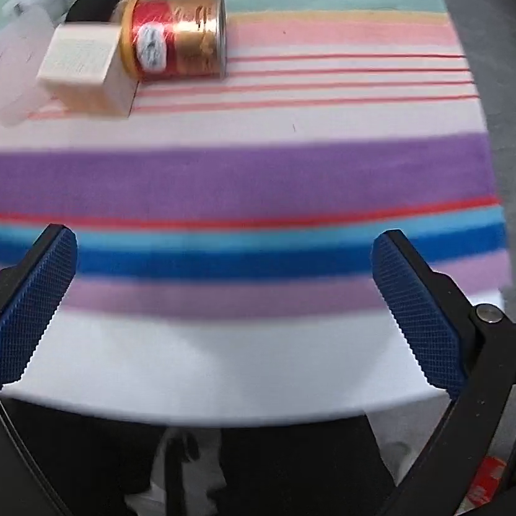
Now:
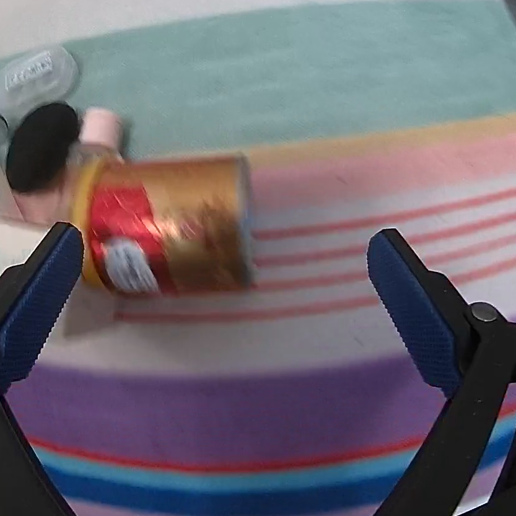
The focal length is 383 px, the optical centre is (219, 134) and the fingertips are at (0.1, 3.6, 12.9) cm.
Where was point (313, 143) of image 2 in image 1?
[268, 12]
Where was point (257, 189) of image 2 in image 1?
[229, 33]
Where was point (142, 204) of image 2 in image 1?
[164, 7]
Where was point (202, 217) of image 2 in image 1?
[198, 14]
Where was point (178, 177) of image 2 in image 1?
out of view
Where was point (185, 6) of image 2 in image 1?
out of view
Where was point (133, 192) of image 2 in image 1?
[159, 2]
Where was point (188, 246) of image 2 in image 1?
[189, 28]
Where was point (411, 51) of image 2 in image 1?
out of view
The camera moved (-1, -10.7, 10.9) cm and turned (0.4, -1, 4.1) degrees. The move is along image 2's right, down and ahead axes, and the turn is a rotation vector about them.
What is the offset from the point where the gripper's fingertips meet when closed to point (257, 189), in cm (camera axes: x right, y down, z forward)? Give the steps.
Match in image 1: (229, 33)
Lens distortion: small
Corrected for the turn = (229, 33) rotated by (-0.4, 1, -4.1) degrees = (229, 35)
Disparity in y = 35 − 189 = -154 px
Pixels from centre = 35 − 134 = -99 px
Depth = (focal length × move down − pixels from centre × move ahead) ÷ disparity = (383 × (-10.7) − (-99) × 10.9) ÷ (-154) = (-4098.1 − (-1079.1)) ÷ (-154) = -3019 ÷ (-154) = 19.6 cm
Right of the camera = (x − centre x) × depth ÷ focal length = (257 − 219) × 19.6 ÷ 383 = 1.9 cm
Down from the camera = (y − centre y) × depth ÷ focal length = (189 − 134) × 19.6 ÷ 383 = 2.8 cm
Offset = (right, down, depth) − fingertips = (1.9, 2.8, 19.6) − (0.1, 3.6, 12.9) = (1.8, -0.8, 6.7) cm
If I closed now, would that point be between the fingertips? no
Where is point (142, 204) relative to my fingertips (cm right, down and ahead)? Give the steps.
Match in image 1: (164, 7)
Lens distortion: too large to triangulate
Depth ≈ 13.0 cm
Right of the camera = (x − centre x) × depth ÷ focal length = (142 − 219) × 13.0 ÷ 383 = -2.6 cm
Down from the camera = (y − centre y) × depth ÷ focal length = (204 − 134) × 13.0 ÷ 383 = 2.4 cm
Offset = (right, down, depth) − fingertips = (-2.6, 2.4, 13.0) − (0.1, 3.6, 12.9) = (-2.7, -1.2, 0.1) cm
If I closed now, would that point be between the fingertips? maybe
